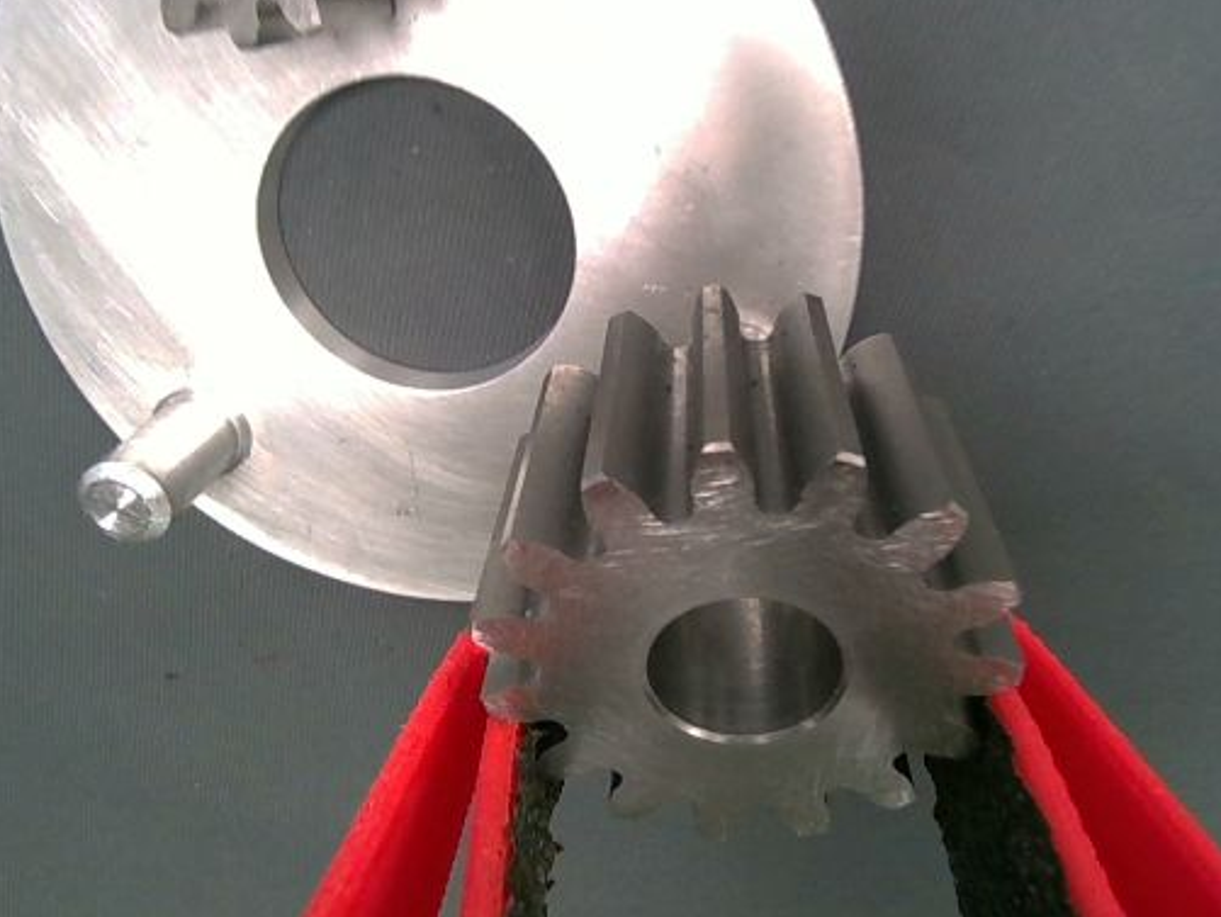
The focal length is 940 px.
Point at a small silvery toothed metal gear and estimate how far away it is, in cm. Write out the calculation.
Location: (743, 592)
Edges: (506, 498), (1007, 630)
Span in pixels = sqrt((1007 - 506)^2 + (630 - 498)^2) = 518 px
Real span ≈ 4.0 cm
Depth = focal length * real span / span in pixels = 940 * 4.0 / 518 = 7.3 cm
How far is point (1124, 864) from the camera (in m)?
0.064
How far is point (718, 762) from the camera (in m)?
0.075
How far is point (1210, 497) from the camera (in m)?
0.157
